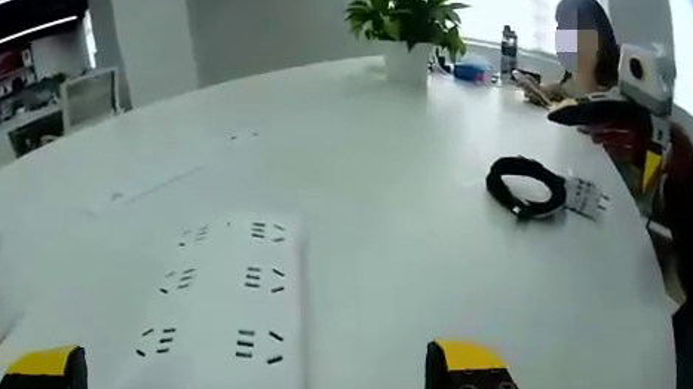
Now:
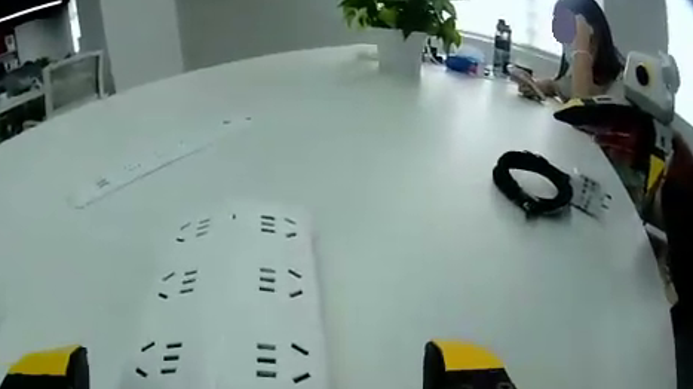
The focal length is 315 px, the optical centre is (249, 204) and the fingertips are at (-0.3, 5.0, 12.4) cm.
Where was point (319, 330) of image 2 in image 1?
[297, 321]
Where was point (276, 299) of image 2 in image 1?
[260, 293]
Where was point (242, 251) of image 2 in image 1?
[233, 253]
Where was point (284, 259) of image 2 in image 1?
[270, 260]
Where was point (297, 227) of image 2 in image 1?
[285, 233]
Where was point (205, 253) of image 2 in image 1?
[202, 255]
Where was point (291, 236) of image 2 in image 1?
[279, 241]
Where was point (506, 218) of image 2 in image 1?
[498, 223]
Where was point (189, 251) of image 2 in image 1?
[188, 253]
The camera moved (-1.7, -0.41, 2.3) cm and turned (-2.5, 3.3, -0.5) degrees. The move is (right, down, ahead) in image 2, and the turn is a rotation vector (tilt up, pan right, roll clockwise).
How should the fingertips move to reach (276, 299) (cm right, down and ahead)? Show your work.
Match in image 1: (260, 293)
Lens distortion: small
Corrected for the turn = (260, 293) rotated by (2.5, -3.3, 0.5) degrees = (241, 278)
Shift in x = 241 - 276 = -35 px
Pixels from centre = 241 - 249 = -8 px
Depth = (focal length · move right - pixels from centre · move ahead) / shift = (315 · (-1.7) - (-8) · 2.3) / (-35) = (-535.5 - (-18.4)) / (-35) = -517.1 / (-35) = 14.8 cm
Right of the camera = (x - centre x) · depth / focal length = (276 - 249) · 14.8 / 315 = 1.3 cm
Down from the camera = (y - centre y) · depth / focal length = (299 - 204) · 14.8 / 315 = 4.5 cm
Offset = (right, down, depth) - fingertips = (1.3, 4.5, 14.8) - (-0.3, 5.0, 12.4) = (1.6, -0.5, 2.4) cm
If I closed now, would that point be between the fingertips? no
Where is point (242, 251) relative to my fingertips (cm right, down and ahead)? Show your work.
Match in image 1: (233, 253)
Lens distortion: small
Corrected for the turn = (233, 253) rotated by (2.5, -3.3, 0.5) degrees = (215, 239)
Shift in x = 215 - 242 = -27 px
Pixels from centre = 215 - 249 = -34 px
Depth = (focal length · move right - pixels from centre · move ahead) / shift = (315 · (-1.7) - (-34) · 2.3) / (-27) = (-535.5 - (-78.2)) / (-27) = -457.3 / (-27) = 16.9 cm
Right of the camera = (x - centre x) · depth / focal length = (242 - 249) · 16.9 / 315 = -0.4 cm
Down from the camera = (y - centre y) · depth / focal length = (251 - 204) · 16.9 / 315 = 2.5 cm
Offset = (right, down, depth) - fingertips = (-0.4, 2.5, 16.9) - (-0.3, 5.0, 12.4) = (-0.1, -2.5, 4.5) cm
If I closed now, would that point be between the fingertips? no
